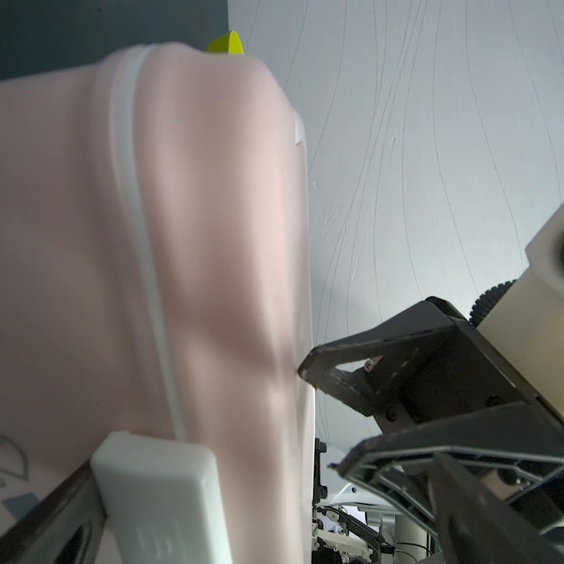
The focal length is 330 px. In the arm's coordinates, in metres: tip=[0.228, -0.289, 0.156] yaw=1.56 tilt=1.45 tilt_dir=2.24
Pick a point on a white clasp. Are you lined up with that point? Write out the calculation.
White clasp: pixel (168, 492)
Going straight down, the gripper lands at: (17, 463)
Gap right in the picture ≈ -0.014 m (as if seen from straight overhead; perspective puts the point's pixel right of the landing spot)
Gap up in the picture ≈ 0.000 m
Picture right, in the arm's axes = (cos(yaw), sin(yaw)) = (cos(1.56), sin(1.56)) = (0.011, 1.000)
Picture up, in the arm's axes = (-sin(yaw), cos(yaw)) = (-1.000, 0.011)
Move = gap right * picture right + gap up * picture up = -0.014 * (0.011, 1.000) + 0.000 * (-1.000, 0.011) = (0.000, -0.014) m
Target = tip + move = (0.228, -0.289) + (0.000, -0.014) = (0.228, -0.303) m
Length of the move = sqrt(0.000^2 + (-0.014)^2) = 0.014 m
Lined up (within 0.02 m)? 0.014 < 0.02, so yes
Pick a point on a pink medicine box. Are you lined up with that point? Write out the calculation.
Pink medicine box: pixel (3, 231)
Going straight down, the gripper lands at: (17, 463)
Gap right in the picture ≈ -0.041 m
Gap up in the picture ≈ 0.058 m
Picture right, in the arm's axes = (cos(yaw), sin(yaw)) = (cos(1.56), sin(1.56)) = (0.011, 1.000)
Picture up, in the arm's axes = (-sin(yaw), cos(yaw)) = (-1.000, 0.011)
Move = gap right * picture right + gap up * picture up = -0.041 * (0.011, 1.000) + 0.058 * (-1.000, 0.011) = (-0.058, -0.040) m
Target = tip + move = (0.228, -0.289) + (-0.058, -0.040) = (0.170, -0.329) m
Length of the move = sqrt((-0.058)^2 + (-0.040)^2) = 0.070 m
Lined up (within 0.02 m)? 0.070 >= 0.02, so no
